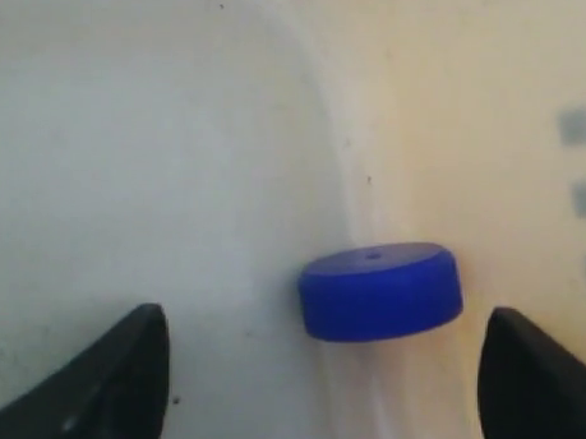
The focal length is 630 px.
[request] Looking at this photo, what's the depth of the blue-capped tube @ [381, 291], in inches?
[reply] About 4.5 in.
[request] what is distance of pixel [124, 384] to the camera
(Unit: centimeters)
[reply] Close to 9.5 cm.
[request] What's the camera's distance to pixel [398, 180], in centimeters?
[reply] It's 13.7 cm away.
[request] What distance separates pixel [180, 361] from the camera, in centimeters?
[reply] The camera is 12.7 cm from pixel [180, 361].
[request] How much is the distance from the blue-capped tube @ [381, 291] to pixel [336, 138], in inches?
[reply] Around 1.6 in.
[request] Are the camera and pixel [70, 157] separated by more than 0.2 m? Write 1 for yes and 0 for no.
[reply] 0
